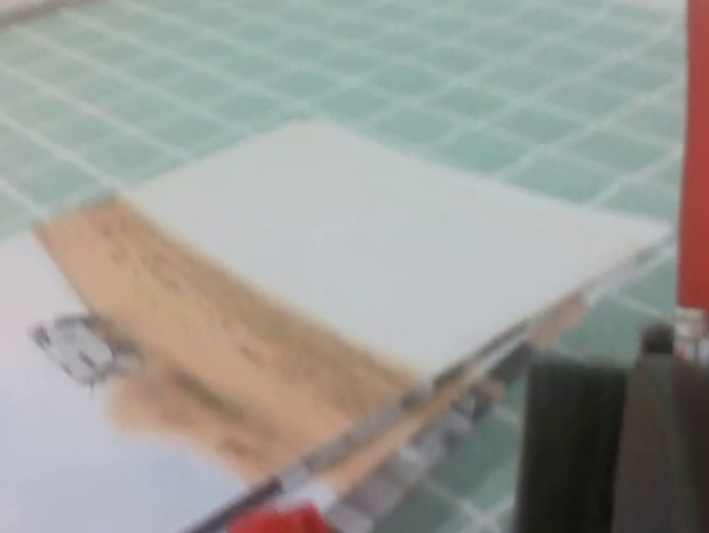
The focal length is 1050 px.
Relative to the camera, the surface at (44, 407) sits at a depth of 37.0 cm.
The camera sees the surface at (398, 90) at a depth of 59.0 cm.
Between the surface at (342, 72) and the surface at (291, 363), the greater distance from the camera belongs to the surface at (342, 72).
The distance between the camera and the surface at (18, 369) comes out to 39.1 cm.
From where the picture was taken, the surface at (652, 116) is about 53.3 cm away.
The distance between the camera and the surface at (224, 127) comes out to 56.8 cm.
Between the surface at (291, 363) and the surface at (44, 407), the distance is 8.8 cm.
